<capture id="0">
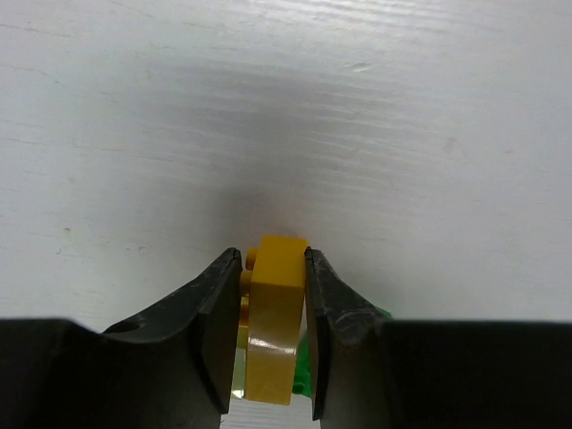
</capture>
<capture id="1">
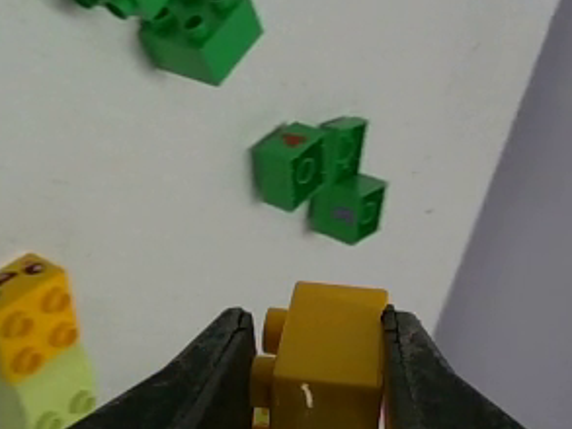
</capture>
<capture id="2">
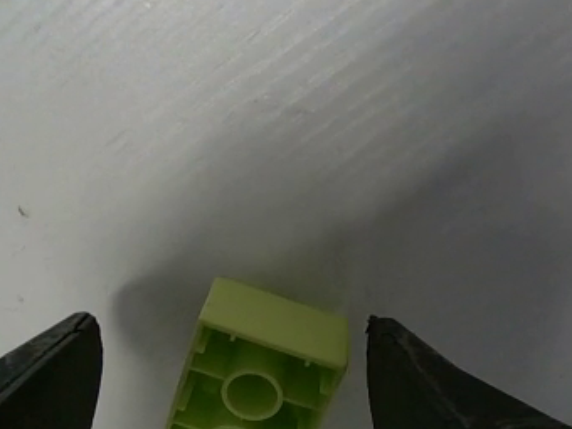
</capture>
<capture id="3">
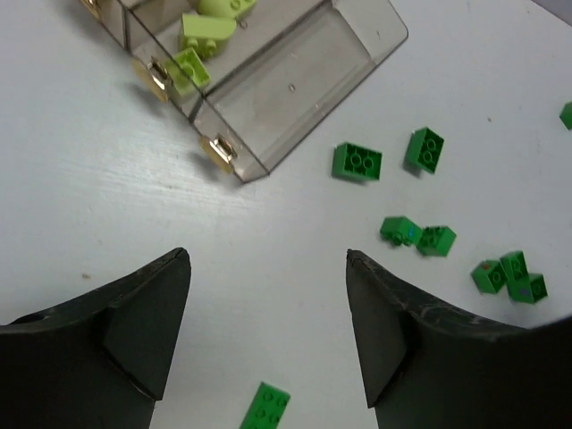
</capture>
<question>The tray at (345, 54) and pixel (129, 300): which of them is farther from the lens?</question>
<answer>the tray at (345, 54)</answer>
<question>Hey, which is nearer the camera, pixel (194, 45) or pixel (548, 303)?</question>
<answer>pixel (194, 45)</answer>
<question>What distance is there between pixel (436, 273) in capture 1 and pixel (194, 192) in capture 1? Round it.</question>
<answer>0.37 meters</answer>
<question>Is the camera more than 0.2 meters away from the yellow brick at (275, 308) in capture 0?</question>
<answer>no</answer>
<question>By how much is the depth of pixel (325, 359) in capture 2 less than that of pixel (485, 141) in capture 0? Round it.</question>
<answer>0.02 meters</answer>
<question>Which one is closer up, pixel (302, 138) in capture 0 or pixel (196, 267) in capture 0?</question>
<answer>pixel (302, 138) in capture 0</answer>
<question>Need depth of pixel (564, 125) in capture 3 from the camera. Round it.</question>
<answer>0.56 meters</answer>
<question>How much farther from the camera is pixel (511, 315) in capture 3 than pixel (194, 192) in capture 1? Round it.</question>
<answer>0.13 meters</answer>
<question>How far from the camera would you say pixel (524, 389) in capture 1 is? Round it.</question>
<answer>0.73 meters</answer>
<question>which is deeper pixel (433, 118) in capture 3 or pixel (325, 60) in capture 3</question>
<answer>pixel (433, 118) in capture 3</answer>
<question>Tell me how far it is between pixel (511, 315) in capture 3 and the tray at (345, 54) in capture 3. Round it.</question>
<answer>0.42 meters</answer>
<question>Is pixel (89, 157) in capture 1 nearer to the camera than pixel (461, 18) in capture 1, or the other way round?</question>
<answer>pixel (89, 157) in capture 1</answer>
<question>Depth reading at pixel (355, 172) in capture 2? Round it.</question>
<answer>0.14 meters</answer>
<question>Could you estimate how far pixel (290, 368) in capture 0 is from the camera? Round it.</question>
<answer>0.15 meters</answer>
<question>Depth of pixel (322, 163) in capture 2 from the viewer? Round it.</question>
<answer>0.14 meters</answer>
